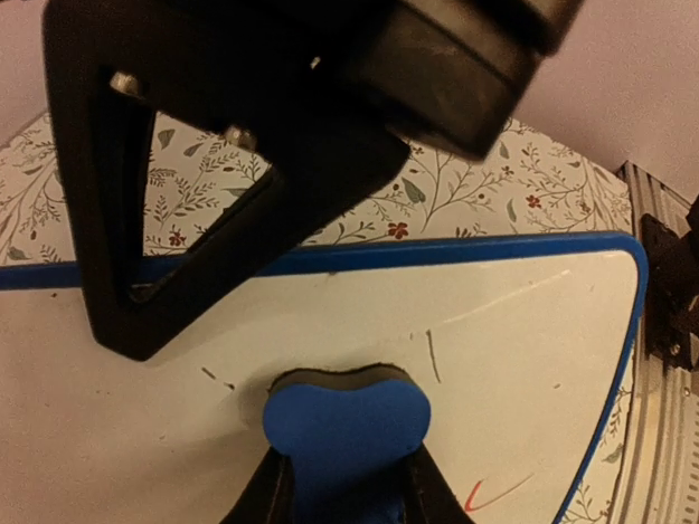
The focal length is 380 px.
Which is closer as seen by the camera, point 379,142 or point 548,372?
point 379,142

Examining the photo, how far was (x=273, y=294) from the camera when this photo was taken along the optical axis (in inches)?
3.39

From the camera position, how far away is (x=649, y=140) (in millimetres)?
414

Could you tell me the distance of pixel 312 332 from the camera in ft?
0.30

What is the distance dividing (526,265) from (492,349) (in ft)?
0.08

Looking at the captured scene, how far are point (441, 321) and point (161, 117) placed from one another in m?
0.38

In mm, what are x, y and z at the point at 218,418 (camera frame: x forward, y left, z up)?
(93, 35, -42)

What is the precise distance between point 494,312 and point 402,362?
0.03 meters

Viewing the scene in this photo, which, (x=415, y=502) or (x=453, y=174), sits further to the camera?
(x=453, y=174)

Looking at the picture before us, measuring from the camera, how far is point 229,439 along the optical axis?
9.5 cm

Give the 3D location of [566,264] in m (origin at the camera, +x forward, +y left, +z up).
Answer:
(0.099, -0.063, -0.001)

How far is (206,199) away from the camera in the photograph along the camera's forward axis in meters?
0.31

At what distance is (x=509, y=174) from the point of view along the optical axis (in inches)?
14.96

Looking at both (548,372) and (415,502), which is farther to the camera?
(548,372)

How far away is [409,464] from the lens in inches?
3.20

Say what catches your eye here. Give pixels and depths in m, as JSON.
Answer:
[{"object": "eraser", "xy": [343, 422], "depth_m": 0.077}, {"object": "red stroke", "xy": [497, 494], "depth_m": 0.125}]

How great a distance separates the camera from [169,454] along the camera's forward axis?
3.69 inches

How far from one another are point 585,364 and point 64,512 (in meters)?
0.20
